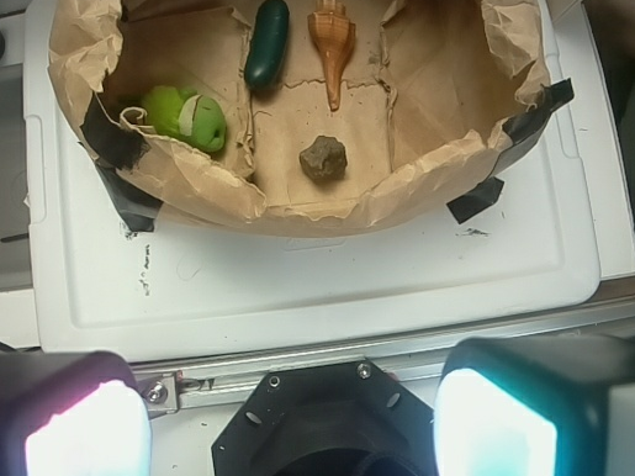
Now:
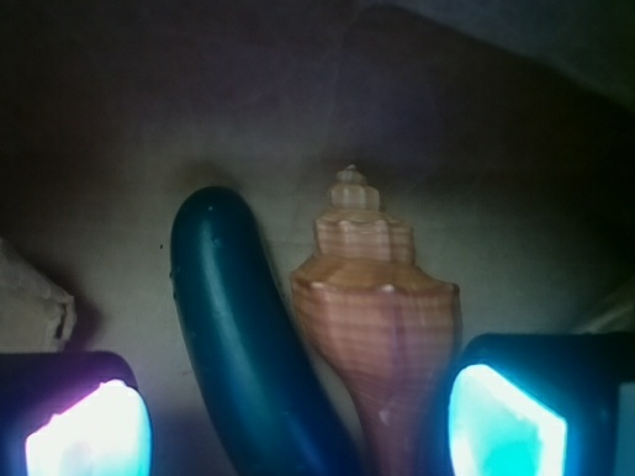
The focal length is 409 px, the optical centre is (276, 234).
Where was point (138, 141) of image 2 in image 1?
out of view
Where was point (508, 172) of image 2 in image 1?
out of view
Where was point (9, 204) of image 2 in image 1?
[211, 8]
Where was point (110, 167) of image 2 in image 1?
out of view
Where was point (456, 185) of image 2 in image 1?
out of view
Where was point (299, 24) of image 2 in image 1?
out of view
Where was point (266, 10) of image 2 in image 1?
out of view
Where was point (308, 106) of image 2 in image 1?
out of view
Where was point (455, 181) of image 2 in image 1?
out of view
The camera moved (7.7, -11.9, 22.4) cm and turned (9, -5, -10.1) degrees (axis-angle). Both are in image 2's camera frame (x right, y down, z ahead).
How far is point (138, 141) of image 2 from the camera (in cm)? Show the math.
Match in image 1: out of view, so can't triangulate
Estimated depth ≈ 10.1 cm
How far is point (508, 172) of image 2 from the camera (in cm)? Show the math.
Match in image 1: out of view, so can't triangulate
Estimated depth ≈ 9.5 cm
